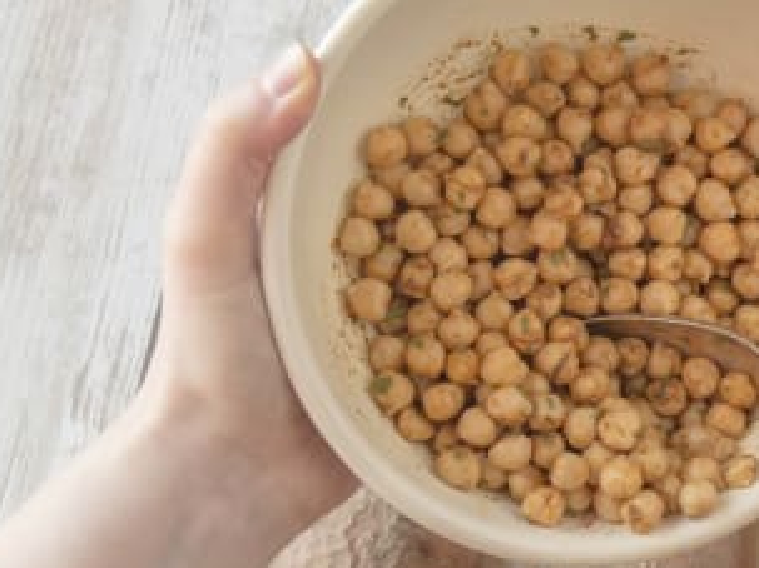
Question: Give me the depth of the white ceramic bowl at (x=660, y=8). Reply in plain English.
Answer: The range from the camera to the white ceramic bowl at (x=660, y=8) is 81.0 centimeters.

Question: The pile of chickpeas in bowl at (x=572, y=256) — depth? Reply in plain English.
Answer: Measured from the camera, the pile of chickpeas in bowl at (x=572, y=256) is 81.9 centimeters away.

